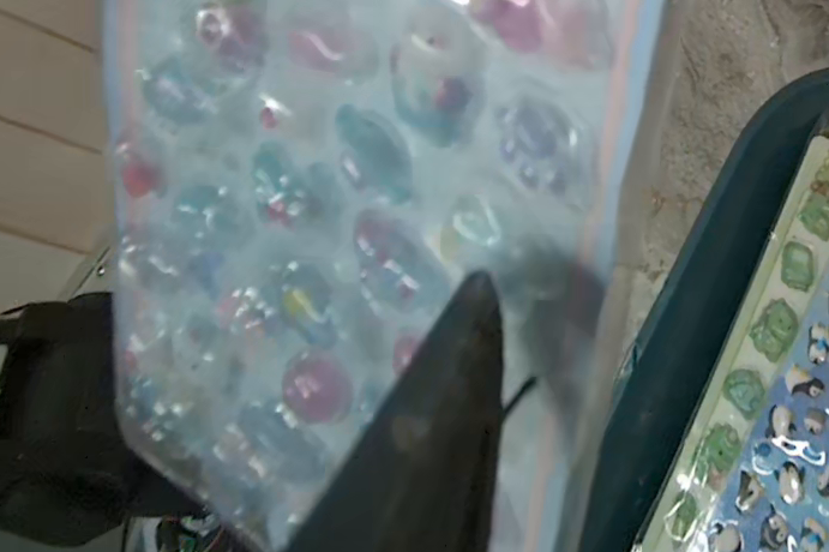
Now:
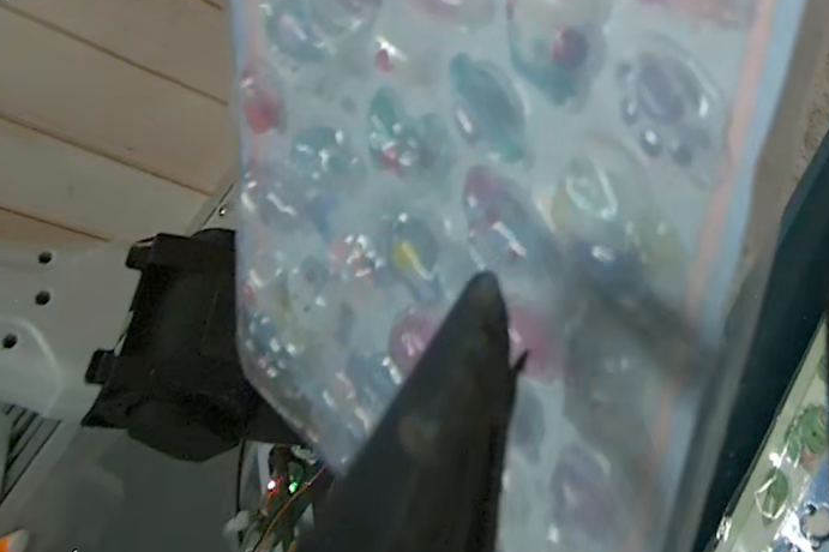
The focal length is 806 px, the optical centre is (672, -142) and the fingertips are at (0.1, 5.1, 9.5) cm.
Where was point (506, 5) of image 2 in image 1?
[390, 58]
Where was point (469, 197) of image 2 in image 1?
[360, 240]
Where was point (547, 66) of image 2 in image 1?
[431, 113]
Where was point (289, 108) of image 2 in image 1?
[169, 170]
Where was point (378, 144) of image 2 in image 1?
[265, 198]
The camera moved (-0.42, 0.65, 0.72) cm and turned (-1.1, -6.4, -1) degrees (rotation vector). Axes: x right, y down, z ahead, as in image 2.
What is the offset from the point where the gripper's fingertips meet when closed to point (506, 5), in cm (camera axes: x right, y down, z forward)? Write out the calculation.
Match in image 1: (390, 58)
Lens distortion: small, but non-square pixels can throw off triangulation
Depth by eye ≈ 9.9 cm
Right of the camera = (x - centre x) · depth / focal length = (506 - 672) · 9.9 / 806 = -2.0 cm
Down from the camera = (y - centre y) · depth / focal length = (5 - (-142)) · 9.9 / 806 = 1.8 cm
From the fingertips = (right, down, depth) - fingertips = (-2.0, 1.8, 9.9) - (0.1, 5.1, 9.5) = (-2.1, -3.3, 0.4) cm
Would closing now pinch that exact spot? no
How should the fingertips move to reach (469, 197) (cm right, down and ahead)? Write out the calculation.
Match in image 1: (360, 240)
Lens distortion: small, but non-square pixels can throw off triangulation
Depth by eye ≈ 11.0 cm
Right of the camera ≈ -2.8 cm
Down from the camera ≈ 4.3 cm
From the fingertips = (right, down, depth) - fingertips = (-2.8, 4.3, 11.0) - (0.1, 5.1, 9.5) = (-2.9, -0.8, 1.5) cm
Would closing now pinch that exact spot? no
